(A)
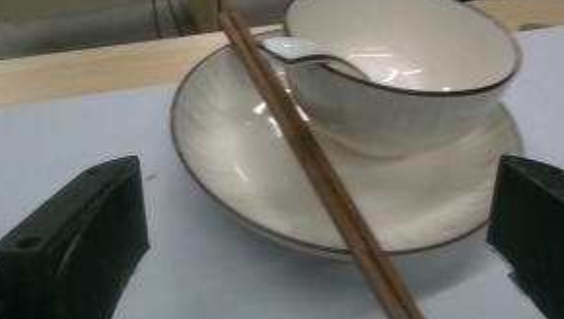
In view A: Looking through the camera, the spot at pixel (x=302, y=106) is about 0.208 metres away.
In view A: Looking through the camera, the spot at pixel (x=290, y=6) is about 0.213 metres away.
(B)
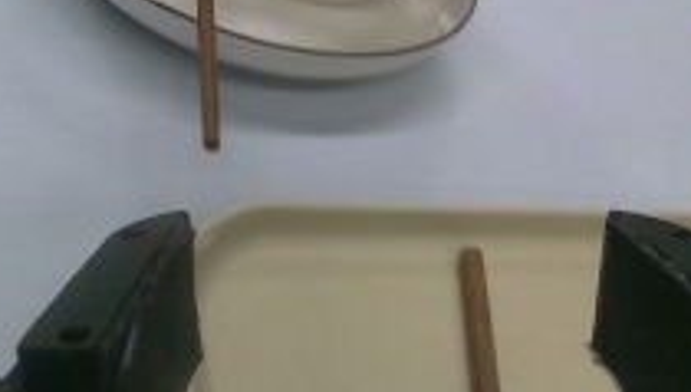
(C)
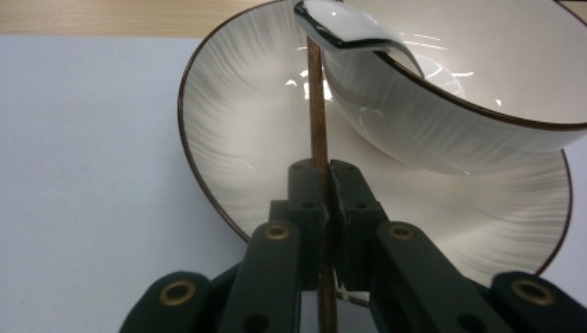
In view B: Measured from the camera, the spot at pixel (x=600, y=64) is 0.363 metres away.
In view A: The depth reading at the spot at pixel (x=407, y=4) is 0.247 metres.
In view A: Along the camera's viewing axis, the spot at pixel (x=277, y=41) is 0.162 metres out.
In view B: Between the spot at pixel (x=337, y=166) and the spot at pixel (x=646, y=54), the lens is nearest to the spot at pixel (x=337, y=166).
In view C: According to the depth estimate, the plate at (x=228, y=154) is 0.134 metres from the camera.
